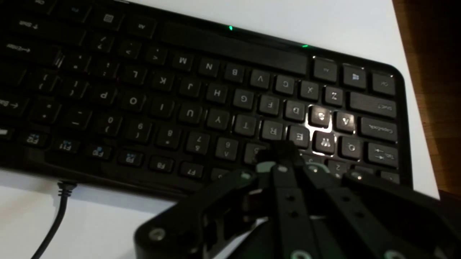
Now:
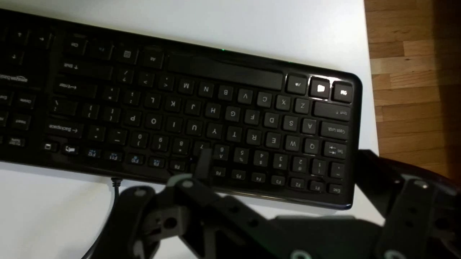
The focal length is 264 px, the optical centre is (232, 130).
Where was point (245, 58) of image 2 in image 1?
[259, 37]
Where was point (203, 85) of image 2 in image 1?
[205, 61]
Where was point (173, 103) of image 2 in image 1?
[162, 80]
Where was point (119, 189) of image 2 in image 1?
[68, 200]
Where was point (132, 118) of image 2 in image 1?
[103, 95]
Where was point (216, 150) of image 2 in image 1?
[220, 145]
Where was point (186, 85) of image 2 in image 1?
[183, 60]
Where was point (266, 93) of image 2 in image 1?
[287, 77]
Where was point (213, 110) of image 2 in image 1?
[217, 92]
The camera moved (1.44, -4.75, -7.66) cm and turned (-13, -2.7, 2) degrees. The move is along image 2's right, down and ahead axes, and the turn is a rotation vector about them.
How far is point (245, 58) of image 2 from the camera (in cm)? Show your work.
Match in image 1: (259, 37)
Lens distortion: small
With the camera's turn undone = (259, 37) rotated by (13, 2.7, -2) degrees = (271, -40)
Shift in y = -40 − 58 = -98 px
Pixels from centre = -40 − 130 = -170 px
Depth = (focal length × move down − pixels from centre × move ahead) / shift = (264 × (-4.75) − (-170) × (-7.66)) / (-98) = (-1254 − 1302.2) / (-98) = -2556.2 / (-98) = 26.1 cm
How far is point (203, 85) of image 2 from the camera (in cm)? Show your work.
Match in image 1: (205, 61)
Lens distortion: small
With the camera's turn undone = (205, 61) rotated by (13, 2.7, -2) degrees = (212, -7)
Shift in y = -7 − 85 = -92 px
Pixels from centre = -7 − 130 = -137 px
Depth = (focal length × move down − pixels from centre × move ahead) / shift = (264 × (-4.75) − (-137) × (-7.66)) / (-92) = (-1254 − 1049.42) / (-92) = -2303.42 / (-92) = 25.0 cm
